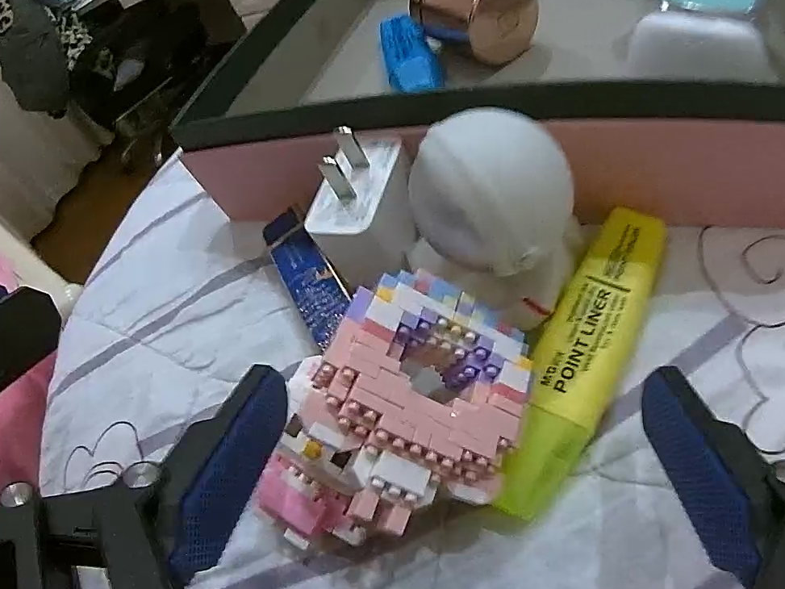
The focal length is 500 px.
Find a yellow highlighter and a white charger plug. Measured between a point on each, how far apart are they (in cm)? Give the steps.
Yellow highlighter: pixel (590, 336), depth ≈ 13.5 cm
White charger plug: pixel (361, 220), depth ≈ 13.8 cm
Difference across the image ≈ 7.2 cm
Depth difference = 13.8 − 13.5 = 0.3 cm
Distance = √(difference across the image² + depth difference²) = √(7.2² + 0.3²) = 7.2 cm
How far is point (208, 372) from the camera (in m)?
0.171
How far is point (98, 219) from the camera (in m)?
1.643
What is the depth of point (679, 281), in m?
0.149
